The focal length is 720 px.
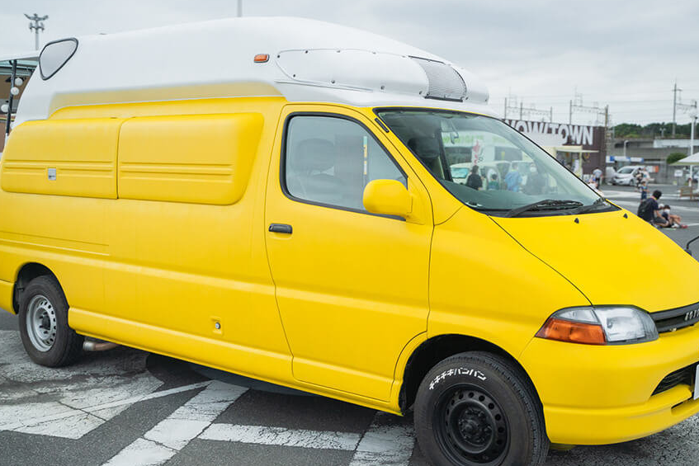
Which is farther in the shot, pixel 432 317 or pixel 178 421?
pixel 178 421

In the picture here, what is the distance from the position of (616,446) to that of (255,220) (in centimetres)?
256

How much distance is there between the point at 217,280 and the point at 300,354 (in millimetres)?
771

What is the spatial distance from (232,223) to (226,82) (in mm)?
971

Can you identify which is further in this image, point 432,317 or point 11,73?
point 11,73

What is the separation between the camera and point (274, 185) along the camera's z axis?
4.38 meters

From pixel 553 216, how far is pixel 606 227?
0.32m

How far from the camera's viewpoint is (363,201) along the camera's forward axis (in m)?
3.74

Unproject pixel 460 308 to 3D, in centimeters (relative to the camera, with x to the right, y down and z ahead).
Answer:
(56, 38, 365)

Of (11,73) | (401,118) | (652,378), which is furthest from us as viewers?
(11,73)

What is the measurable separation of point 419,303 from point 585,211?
1.14 m

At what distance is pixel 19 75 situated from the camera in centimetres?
864

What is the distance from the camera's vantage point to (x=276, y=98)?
455cm

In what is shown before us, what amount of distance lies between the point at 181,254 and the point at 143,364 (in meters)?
1.72

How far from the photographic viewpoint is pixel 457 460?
3754 millimetres

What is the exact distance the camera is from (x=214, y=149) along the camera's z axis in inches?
183

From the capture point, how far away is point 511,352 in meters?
3.47

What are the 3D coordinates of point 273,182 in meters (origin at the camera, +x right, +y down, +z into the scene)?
(-0.46, -0.31, 4.39)

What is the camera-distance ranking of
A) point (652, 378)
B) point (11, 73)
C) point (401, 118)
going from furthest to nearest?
point (11, 73), point (401, 118), point (652, 378)

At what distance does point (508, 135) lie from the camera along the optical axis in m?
4.88

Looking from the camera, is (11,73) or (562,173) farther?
(11,73)

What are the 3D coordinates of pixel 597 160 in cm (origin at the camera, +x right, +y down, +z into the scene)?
(2240, -655, 6477)

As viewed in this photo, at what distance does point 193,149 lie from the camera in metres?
4.77
